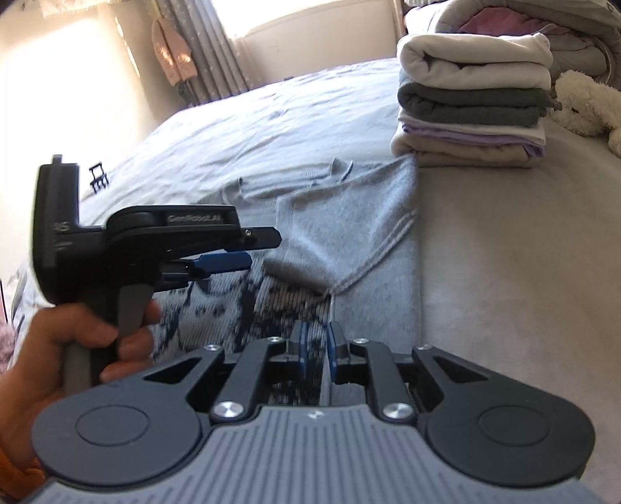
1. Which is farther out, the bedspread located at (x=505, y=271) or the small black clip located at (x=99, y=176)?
The small black clip.
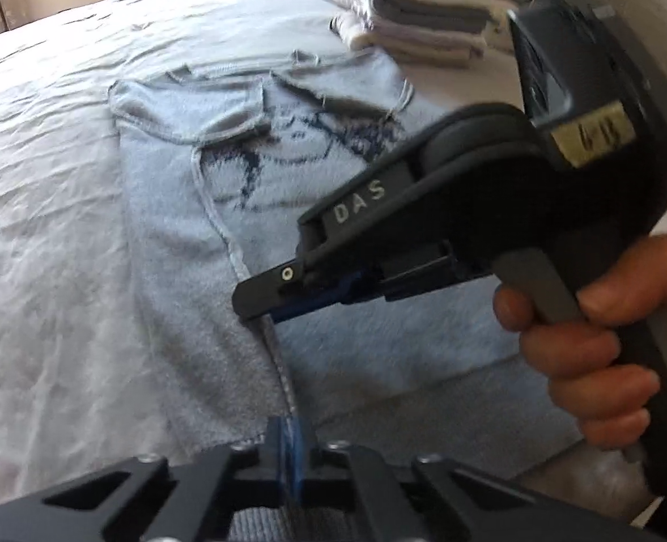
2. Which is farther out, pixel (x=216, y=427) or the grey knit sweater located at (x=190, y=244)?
The grey knit sweater located at (x=190, y=244).
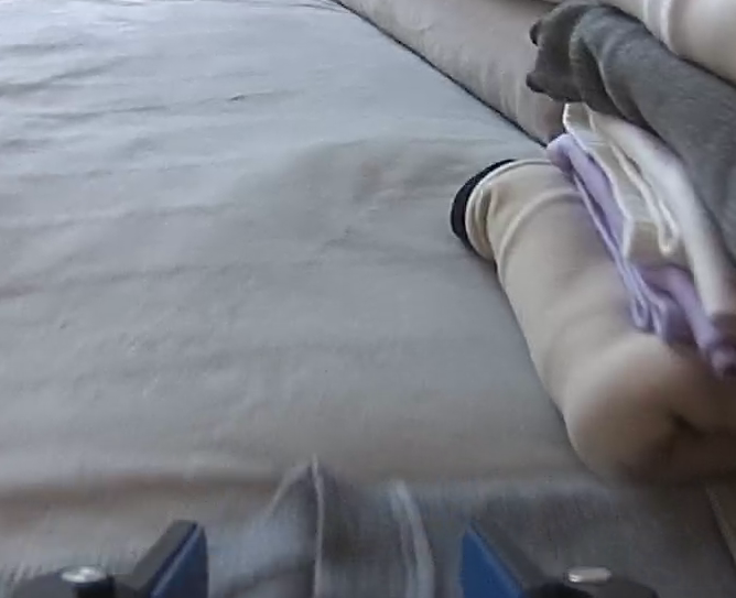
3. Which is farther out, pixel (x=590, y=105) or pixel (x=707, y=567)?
Pixel (x=590, y=105).
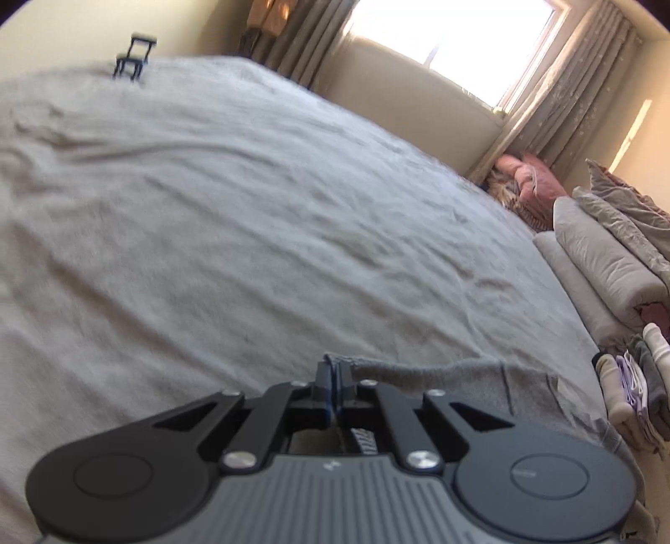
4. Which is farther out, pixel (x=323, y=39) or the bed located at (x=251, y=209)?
Pixel (x=323, y=39).
